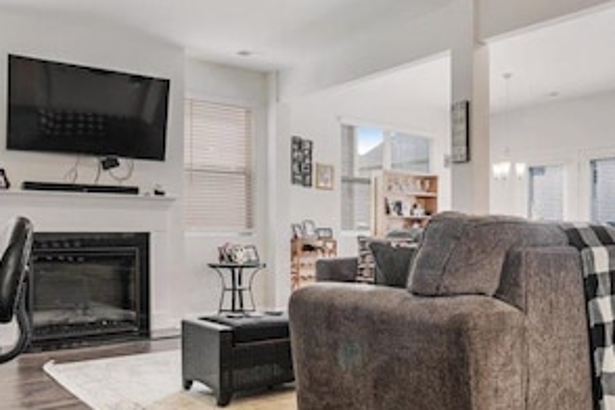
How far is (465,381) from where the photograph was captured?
157cm

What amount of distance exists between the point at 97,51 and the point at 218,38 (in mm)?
1073

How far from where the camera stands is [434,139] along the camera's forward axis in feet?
28.9

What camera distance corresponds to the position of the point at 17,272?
2.47 metres

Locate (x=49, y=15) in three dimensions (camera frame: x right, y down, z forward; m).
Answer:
(-2.13, -1.57, 5.51)

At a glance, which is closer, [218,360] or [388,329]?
[388,329]

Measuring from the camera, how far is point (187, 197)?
6593 millimetres

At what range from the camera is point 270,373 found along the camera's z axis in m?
3.47

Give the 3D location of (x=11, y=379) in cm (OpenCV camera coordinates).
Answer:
(-186, 112, 405)

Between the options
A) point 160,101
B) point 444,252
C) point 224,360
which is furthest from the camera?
point 160,101

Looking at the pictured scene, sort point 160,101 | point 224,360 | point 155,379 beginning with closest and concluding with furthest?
point 224,360 < point 155,379 < point 160,101

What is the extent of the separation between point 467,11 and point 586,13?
941 millimetres

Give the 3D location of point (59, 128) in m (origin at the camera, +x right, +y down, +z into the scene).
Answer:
(-2.09, -0.63, 5.55)

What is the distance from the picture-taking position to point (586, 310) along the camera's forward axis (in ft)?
5.78

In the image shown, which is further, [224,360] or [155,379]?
[155,379]

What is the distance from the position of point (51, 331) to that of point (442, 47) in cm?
402

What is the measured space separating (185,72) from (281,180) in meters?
1.50

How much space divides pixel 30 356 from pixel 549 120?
660 cm

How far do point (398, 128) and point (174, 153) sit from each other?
3.35 metres

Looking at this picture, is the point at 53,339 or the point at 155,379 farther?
the point at 53,339

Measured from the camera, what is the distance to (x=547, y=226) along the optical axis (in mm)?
1769

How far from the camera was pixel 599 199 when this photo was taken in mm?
7474

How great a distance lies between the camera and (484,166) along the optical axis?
4.61m
